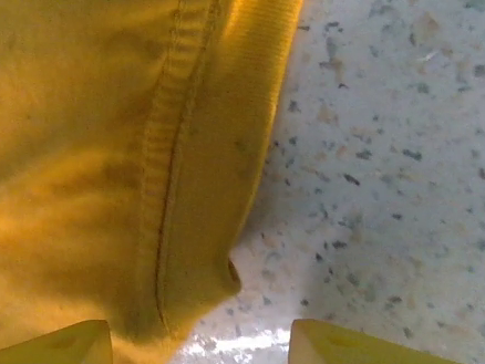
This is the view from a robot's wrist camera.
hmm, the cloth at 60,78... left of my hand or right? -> Left
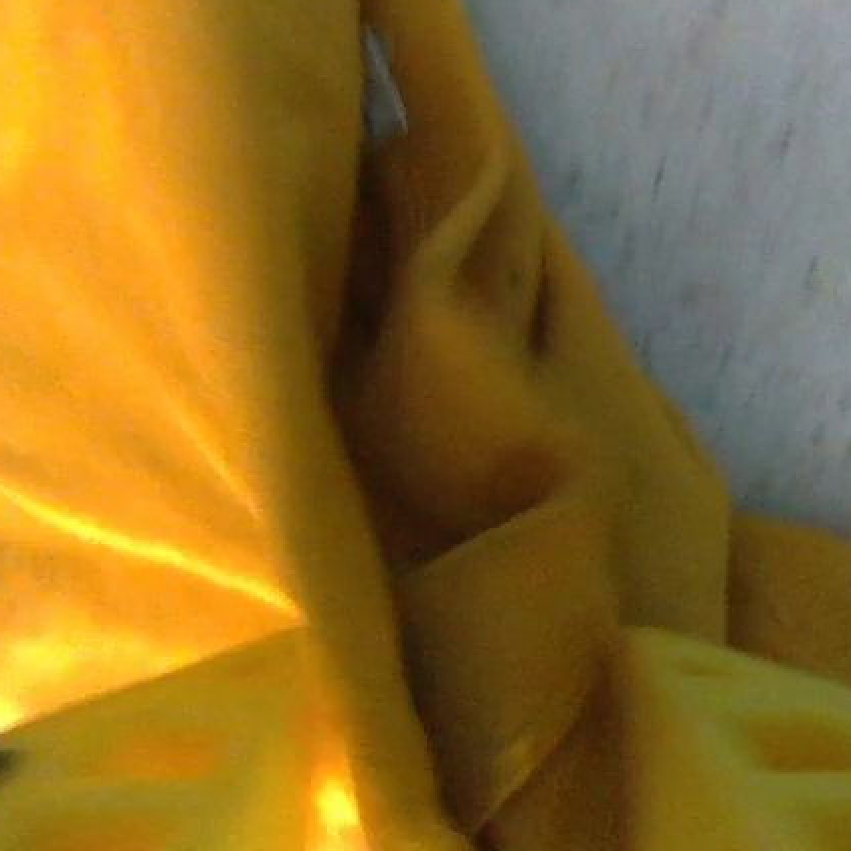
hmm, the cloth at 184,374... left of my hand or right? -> Left
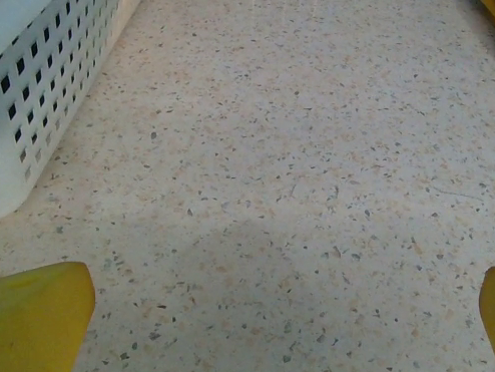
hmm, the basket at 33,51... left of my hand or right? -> Left
